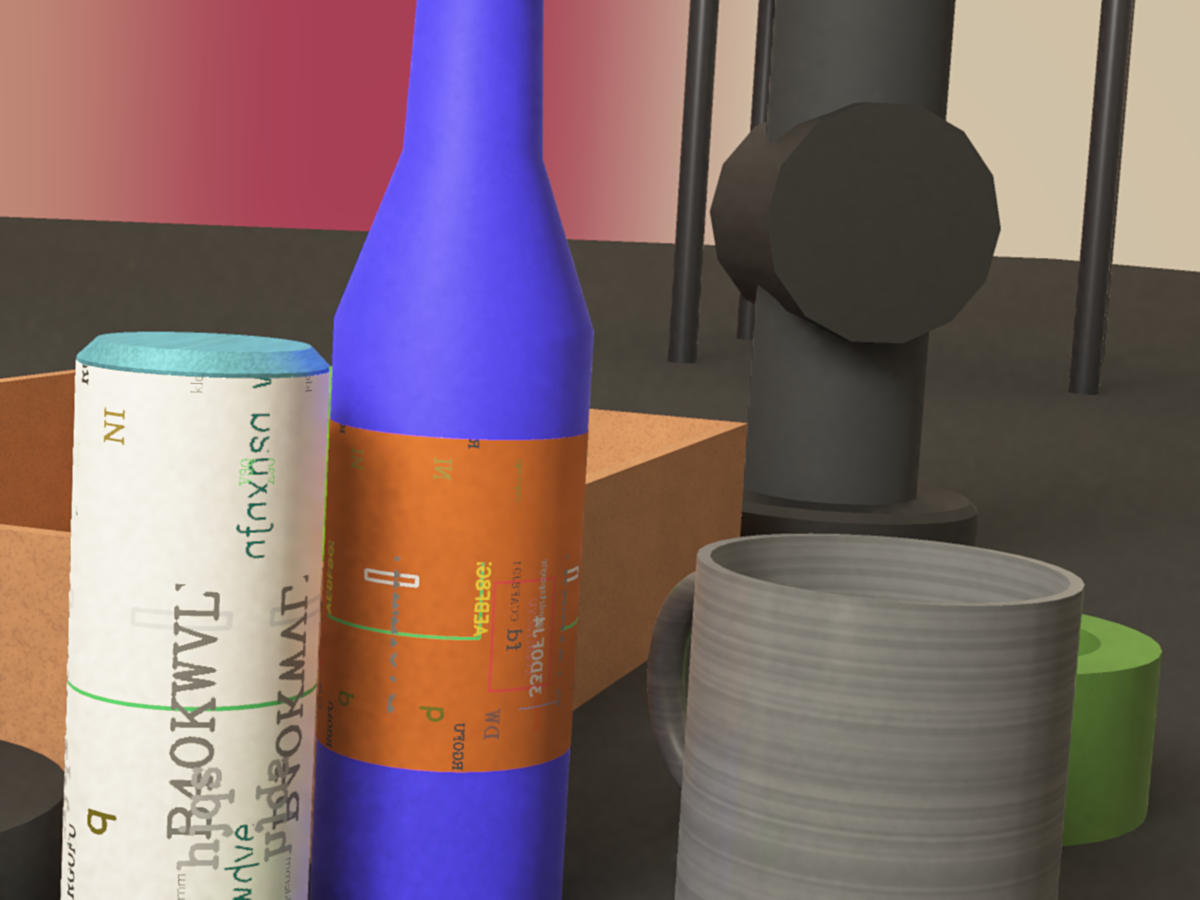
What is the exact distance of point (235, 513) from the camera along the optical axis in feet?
1.458

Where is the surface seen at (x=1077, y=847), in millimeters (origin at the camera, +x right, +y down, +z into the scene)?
(130, 108, 594)

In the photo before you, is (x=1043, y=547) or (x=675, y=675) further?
(x=1043, y=547)

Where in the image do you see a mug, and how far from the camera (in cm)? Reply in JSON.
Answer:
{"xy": [867, 719], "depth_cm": 46.1}

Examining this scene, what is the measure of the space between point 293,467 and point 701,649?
10.4 cm

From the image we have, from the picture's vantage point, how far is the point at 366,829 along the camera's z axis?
19.38 inches

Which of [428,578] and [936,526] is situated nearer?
[428,578]

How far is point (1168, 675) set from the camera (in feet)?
2.690

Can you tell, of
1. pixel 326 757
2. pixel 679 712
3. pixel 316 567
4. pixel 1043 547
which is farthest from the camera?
pixel 1043 547

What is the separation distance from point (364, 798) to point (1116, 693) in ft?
0.726

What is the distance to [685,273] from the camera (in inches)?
81.96

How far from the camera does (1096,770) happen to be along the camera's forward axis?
1.957 ft

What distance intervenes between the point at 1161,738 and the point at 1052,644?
0.884ft

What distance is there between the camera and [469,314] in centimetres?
47.5

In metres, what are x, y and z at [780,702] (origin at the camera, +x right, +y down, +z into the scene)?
(0.039, 0.054, 0.469)

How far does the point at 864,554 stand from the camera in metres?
0.542

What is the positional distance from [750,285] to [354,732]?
553 mm

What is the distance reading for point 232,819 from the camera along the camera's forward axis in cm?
45.3
